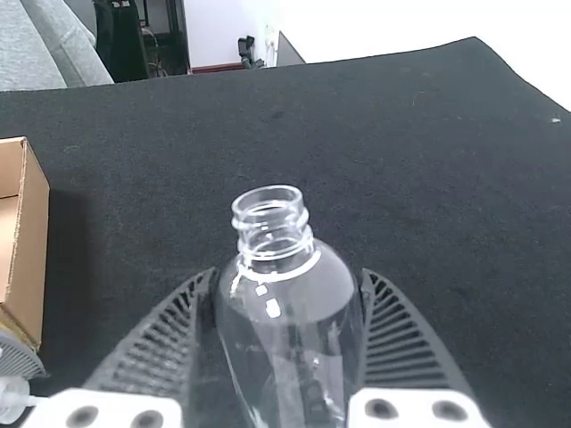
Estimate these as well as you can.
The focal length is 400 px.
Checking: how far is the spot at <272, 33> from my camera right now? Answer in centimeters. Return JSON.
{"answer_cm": 141.1}
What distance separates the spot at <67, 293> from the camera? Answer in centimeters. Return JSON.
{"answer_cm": 26.5}
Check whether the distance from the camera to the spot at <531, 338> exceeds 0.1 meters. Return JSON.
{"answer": true}
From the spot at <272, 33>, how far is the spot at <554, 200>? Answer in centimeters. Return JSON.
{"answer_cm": 126.7}
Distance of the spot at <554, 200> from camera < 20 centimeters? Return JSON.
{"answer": false}
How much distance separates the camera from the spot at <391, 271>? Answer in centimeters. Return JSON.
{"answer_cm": 27.9}
